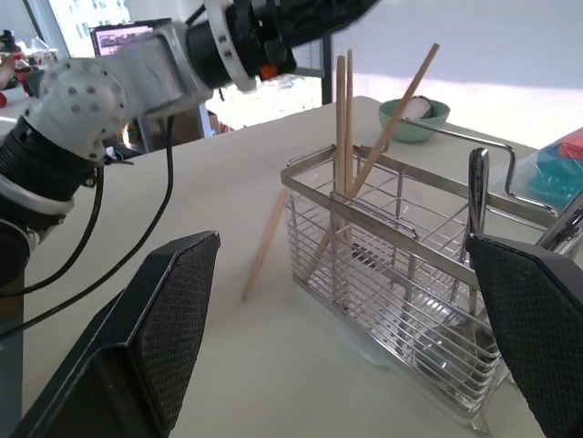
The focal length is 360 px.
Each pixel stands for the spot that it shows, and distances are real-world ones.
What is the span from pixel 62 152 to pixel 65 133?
14 mm

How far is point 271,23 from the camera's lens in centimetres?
24.0

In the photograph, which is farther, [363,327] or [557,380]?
[363,327]

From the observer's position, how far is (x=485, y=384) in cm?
25.3

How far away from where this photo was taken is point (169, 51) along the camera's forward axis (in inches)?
10.04

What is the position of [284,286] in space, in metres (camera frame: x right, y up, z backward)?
(-0.003, -0.074, -0.390)

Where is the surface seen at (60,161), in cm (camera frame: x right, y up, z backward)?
(-15.9, 3.9, -25.1)

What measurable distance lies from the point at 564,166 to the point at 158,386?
0.541 metres

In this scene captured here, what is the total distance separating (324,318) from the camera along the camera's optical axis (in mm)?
349

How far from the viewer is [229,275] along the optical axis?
0.413 meters

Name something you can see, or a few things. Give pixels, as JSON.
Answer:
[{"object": "green bowl", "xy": [415, 118]}]

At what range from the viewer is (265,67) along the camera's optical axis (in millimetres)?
260

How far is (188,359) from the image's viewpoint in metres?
0.077

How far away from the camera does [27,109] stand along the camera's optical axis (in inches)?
9.64

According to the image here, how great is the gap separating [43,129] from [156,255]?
223 mm

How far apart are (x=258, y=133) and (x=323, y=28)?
0.550 meters

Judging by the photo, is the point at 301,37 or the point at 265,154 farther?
the point at 265,154

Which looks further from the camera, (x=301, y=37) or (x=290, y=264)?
(x=290, y=264)
